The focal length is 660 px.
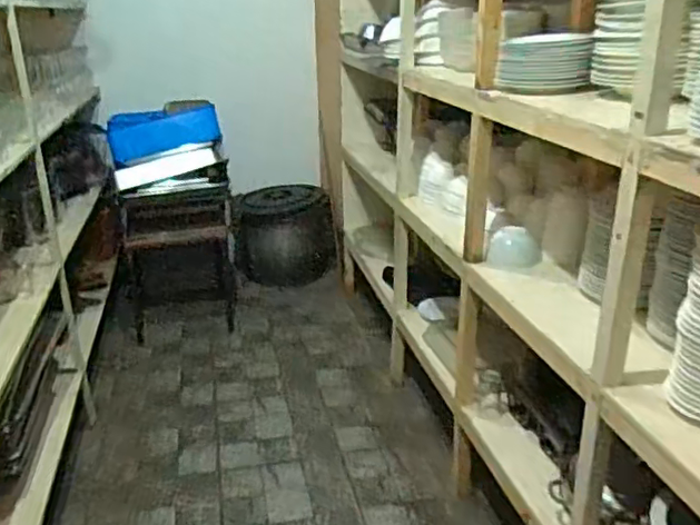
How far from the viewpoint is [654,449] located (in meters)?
1.052

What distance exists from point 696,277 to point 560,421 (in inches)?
29.88

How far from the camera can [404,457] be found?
2.299m

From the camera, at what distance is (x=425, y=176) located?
2.438 meters

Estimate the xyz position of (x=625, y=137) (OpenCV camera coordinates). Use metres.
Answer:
(0.433, -0.197, 1.055)

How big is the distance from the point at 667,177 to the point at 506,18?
2.906 ft

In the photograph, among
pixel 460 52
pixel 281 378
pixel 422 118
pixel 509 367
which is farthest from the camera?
pixel 281 378

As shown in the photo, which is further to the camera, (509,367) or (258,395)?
(258,395)

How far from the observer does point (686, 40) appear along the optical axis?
1140 millimetres

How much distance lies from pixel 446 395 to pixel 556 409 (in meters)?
0.499

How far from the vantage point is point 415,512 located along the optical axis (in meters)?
2.060

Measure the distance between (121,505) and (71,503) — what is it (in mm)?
168

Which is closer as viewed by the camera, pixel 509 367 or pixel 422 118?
pixel 509 367

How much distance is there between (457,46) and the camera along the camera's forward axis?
2.199m

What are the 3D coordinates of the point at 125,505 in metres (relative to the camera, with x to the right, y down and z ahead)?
(-0.744, 0.805, 2.131)

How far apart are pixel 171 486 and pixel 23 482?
53.2cm

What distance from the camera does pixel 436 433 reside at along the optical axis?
2434 mm

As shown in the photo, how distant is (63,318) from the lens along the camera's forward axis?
228.4 cm

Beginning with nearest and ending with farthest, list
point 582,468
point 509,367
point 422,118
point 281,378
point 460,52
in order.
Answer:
point 582,468, point 509,367, point 460,52, point 422,118, point 281,378

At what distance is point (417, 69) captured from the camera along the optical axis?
91.18 inches

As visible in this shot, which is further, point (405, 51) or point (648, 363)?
point (405, 51)

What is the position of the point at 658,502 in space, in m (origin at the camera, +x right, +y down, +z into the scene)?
(0.502, 0.391, 1.090)

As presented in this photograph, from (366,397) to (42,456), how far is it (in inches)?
48.34
